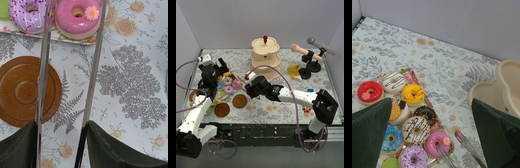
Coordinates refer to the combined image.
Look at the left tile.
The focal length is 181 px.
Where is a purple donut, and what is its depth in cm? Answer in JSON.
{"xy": [28, 3], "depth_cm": 26.5}
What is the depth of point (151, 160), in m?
0.07
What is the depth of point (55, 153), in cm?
26.8
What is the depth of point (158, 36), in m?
0.28
